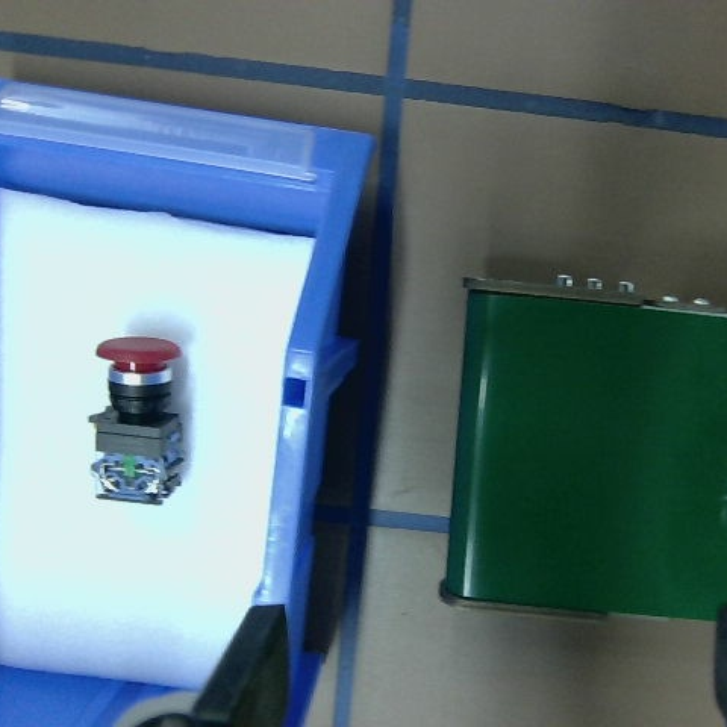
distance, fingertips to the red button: 24.1 centimetres
